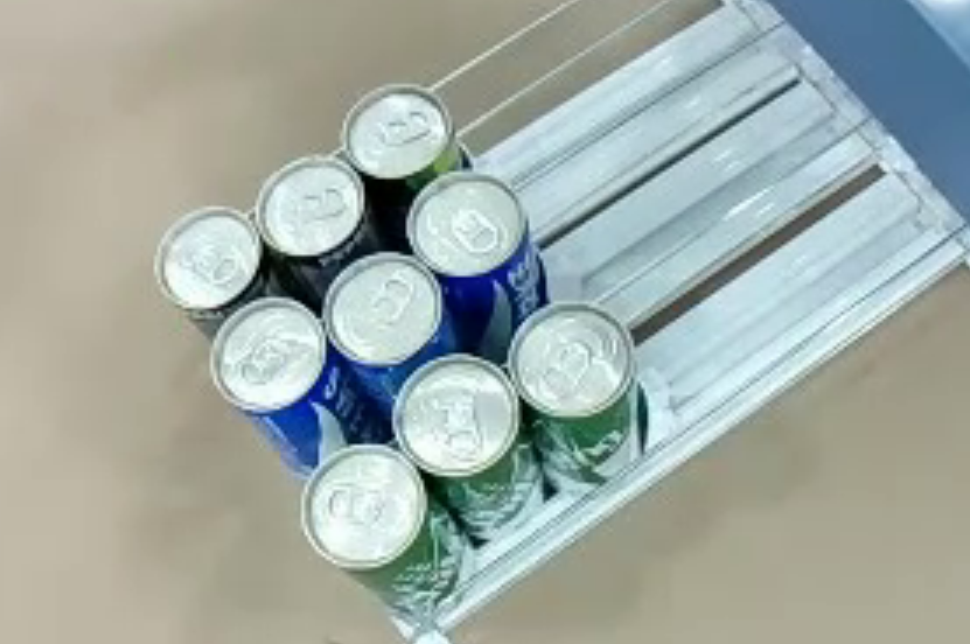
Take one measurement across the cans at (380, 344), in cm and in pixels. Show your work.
Physical size ≈ 4.9 cm
Edge pixels: (343, 359), (451, 317)
Apparent size = √((451 − 343)² + (359 − 317)²) = 116 px
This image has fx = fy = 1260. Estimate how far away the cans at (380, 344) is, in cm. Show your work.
Distance = focal length × physical size / apparent size = 1260 × 4.9 / 116 = 53.2 cm
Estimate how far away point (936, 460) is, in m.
0.639
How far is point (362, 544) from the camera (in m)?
0.495
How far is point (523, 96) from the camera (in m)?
0.726
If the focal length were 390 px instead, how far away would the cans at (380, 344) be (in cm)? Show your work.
Distance = focal length × physical size / apparent size = 390 × 4.9 / 116 = 16.5 cm
